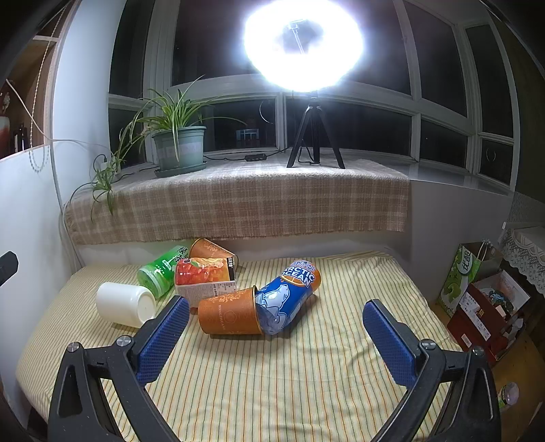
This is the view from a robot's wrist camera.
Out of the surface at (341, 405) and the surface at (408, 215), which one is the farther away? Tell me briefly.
The farther one is the surface at (408, 215).
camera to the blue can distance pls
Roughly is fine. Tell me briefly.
Roughly 265 millimetres.
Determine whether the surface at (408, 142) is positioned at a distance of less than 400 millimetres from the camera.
no
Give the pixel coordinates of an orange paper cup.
(228, 314)
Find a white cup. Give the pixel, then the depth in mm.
(124, 307), 243 millimetres
